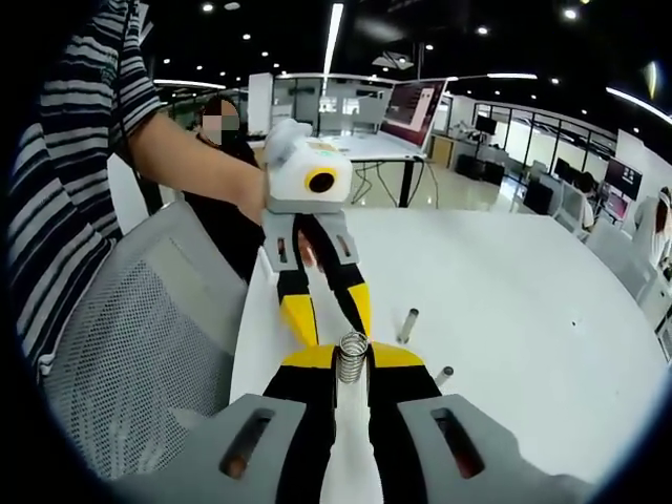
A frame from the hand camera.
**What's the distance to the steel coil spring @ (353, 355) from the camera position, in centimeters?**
About 11 cm.

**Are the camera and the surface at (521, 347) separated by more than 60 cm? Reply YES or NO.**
NO.

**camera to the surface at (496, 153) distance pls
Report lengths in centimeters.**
About 383 cm.

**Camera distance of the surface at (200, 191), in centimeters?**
About 23 cm.

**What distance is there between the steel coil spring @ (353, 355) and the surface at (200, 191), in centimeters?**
About 26 cm.

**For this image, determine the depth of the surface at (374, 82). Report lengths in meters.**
About 4.25 m.

